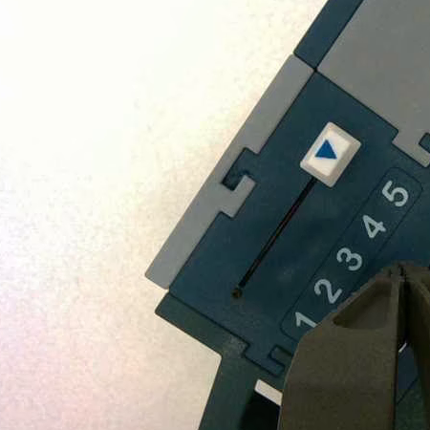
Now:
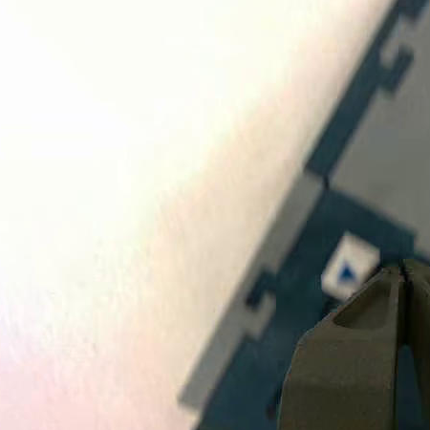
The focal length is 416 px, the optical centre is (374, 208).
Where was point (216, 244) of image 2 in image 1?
[201, 121]
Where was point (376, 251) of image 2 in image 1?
[357, 141]
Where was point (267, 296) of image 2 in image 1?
[245, 177]
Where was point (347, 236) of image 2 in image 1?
[331, 124]
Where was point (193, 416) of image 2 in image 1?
[161, 293]
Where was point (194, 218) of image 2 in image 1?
[181, 93]
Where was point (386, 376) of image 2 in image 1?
on the gripper
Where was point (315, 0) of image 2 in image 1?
out of view
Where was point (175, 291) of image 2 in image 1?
[155, 166]
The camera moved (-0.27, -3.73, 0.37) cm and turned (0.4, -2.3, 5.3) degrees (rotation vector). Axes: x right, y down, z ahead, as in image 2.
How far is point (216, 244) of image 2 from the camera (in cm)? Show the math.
Same point in image 1: (201, 121)
Lens distortion: small
Without the rotation = (201, 121) rotated by (-0.4, 2.3, -5.3) degrees = (213, 141)
Disparity in y = 141 - 244 = -103 px
Pixels from centre = 141 - 208 = -67 px
Depth = (focal length * move down - pixels from centre * move ahead) / disparity = (416 * (-3.73) - (-67) * 0.37) / (-103) = (-1551.68 - (-24.79)) / (-103) = -1526.89 / (-103) = 14.8 cm
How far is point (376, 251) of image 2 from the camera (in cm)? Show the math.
Same point in image 1: (357, 141)
Lens distortion: small
Without the rotation = (357, 141) rotated by (-0.4, 2.3, -5.3) degrees = (368, 145)
Disparity in y = 145 - 251 = -106 px
Pixels from centre = 145 - 208 = -63 px
Depth = (focal length * move down - pixels from centre * move ahead) / disparity = (416 * (-3.73) - (-63) * 0.37) / (-106) = (-1551.68 - (-23.31)) / (-106) = -1528.37 / (-106) = 14.4 cm
